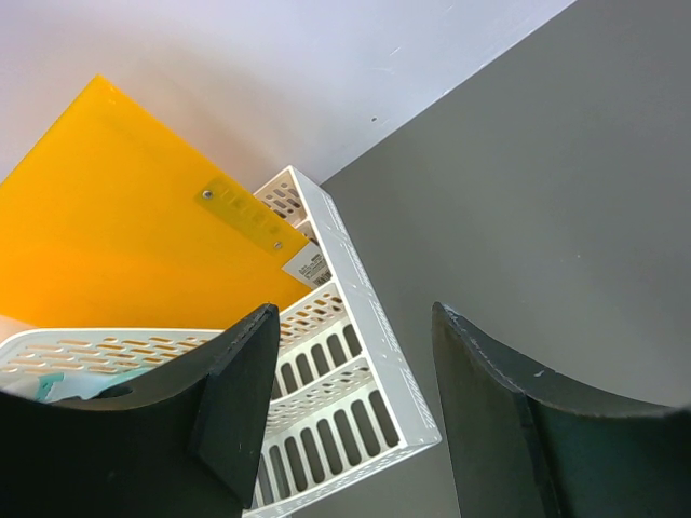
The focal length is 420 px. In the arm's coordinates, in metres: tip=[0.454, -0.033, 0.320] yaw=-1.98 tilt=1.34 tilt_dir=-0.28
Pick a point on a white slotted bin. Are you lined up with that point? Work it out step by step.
White slotted bin: at (349, 414)
Where the gripper would land, going straight down: (517, 398)
Error right in the picture ≈ -0.172 m
Error up in the picture ≈ -0.007 m
Picture right, in the arm's axes = (cos(yaw), sin(yaw)) = (cos(-1.98), sin(-1.98)) = (-0.398, -0.917)
Picture up, in the arm's axes = (-sin(yaw), cos(yaw)) = (0.917, -0.398)
Move = error right × picture right + error up × picture up = -0.172 × (-0.398, -0.917) + (-0.007) × (0.917, -0.398) = (0.062, 0.161) m
Goal = tip + move = (0.454, -0.033) + (0.062, 0.161) = (0.516, 0.128) m
Length of the move = √(0.062² + 0.161²) = 0.173 m
Lined up (within 0.02 m)? 0.173 ≥ 0.02, so no
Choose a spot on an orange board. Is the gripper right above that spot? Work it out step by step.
Orange board: at (127, 232)
Where the gripper would land, going straight down: (517, 398)
Error right in the picture ≈ -0.259 m
Error up in the picture ≈ 0.129 m
Picture right, in the arm's axes = (cos(yaw), sin(yaw)) = (cos(-1.98), sin(-1.98)) = (-0.398, -0.917)
Picture up, in the arm's axes = (-sin(yaw), cos(yaw)) = (0.917, -0.398)
Move = error right × picture right + error up × picture up = -0.259 × (-0.398, -0.917) + 0.129 × (0.917, -0.398) = (0.221, 0.186) m
Goal = tip + move = (0.454, -0.033) + (0.221, 0.186) = (0.675, 0.153) m
Length of the move = √(0.221² + 0.186²) = 0.289 m
Lined up (within 0.02 m)? 0.289 ≥ 0.02, so no
